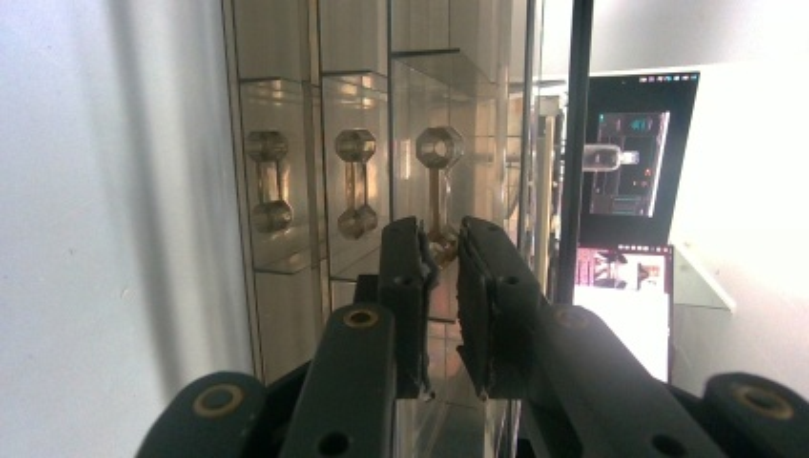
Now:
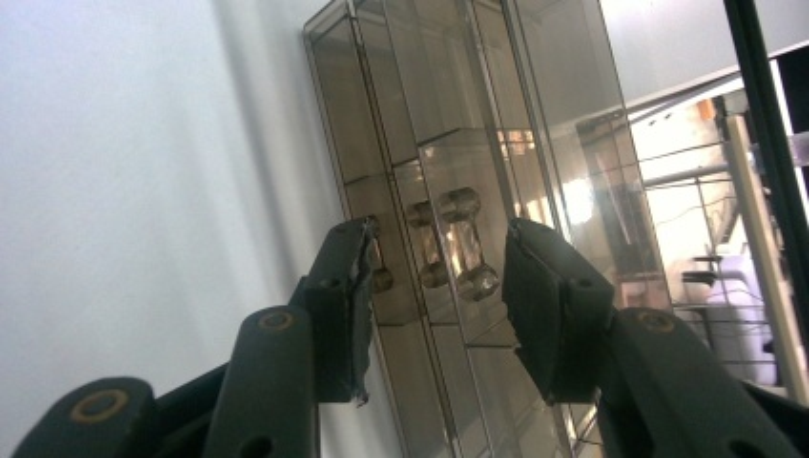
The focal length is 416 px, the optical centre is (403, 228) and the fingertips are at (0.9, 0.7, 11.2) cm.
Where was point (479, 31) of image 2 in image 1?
out of view
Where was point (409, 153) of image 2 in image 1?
[353, 63]
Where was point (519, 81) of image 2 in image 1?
[527, 16]
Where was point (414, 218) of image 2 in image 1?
[347, 149]
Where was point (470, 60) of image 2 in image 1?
out of view
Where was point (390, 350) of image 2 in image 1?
[265, 301]
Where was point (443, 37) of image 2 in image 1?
out of view
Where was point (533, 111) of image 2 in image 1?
[531, 57]
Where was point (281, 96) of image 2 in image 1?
out of view
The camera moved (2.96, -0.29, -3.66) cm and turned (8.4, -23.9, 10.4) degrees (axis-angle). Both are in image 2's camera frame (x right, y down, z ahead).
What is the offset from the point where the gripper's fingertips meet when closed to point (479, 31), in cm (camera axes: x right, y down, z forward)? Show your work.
In image 1: out of view, so can't triangulate
Depth ≈ 14.6 cm
Right of the camera = (x - centre x) × depth / focal length = (479 - 403) × 14.6 / 416 = 2.7 cm
Down from the camera = (y - centre y) × depth / focal length = (31 - 228) × 14.6 / 416 = -6.9 cm
Offset = (right, down, depth) - fingertips = (2.7, -6.9, 14.6) - (0.9, 0.7, 11.2) = (1.8, -7.6, 3.4) cm
Between the fingers? no
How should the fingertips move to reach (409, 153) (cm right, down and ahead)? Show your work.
In image 1: (353, 63)
Lens distortion: small
With the camera's turn undone = (353, 63) rotated by (-8.4, 23.9, -10.4) degrees = (504, 123)
Disparity in x = 504 - 409 = 95 px
Pixels from centre = 504 - 403 = 101 px
Depth = (focal length × move right - pixels from centre × move ahead) / disparity = (416 × 2.96 - 101 × (-3.66)) / 95 = (1231.36 - (-369.66)) / 95 = 1601.02 / 95 = 16.9 cm
Right of the camera = (x - centre x) × depth / focal length = (409 - 403) × 16.9 / 416 = 0.2 cm
Down from the camera = (y - centre y) × depth / focal length = (153 - 228) × 16.9 / 416 = -3.0 cm
Offset = (right, down, depth) - fingertips = (0.2, -3.0, 16.9) - (0.9, 0.7, 11.2) = (-0.7, -3.7, 5.7) cm
Between the fingers? no
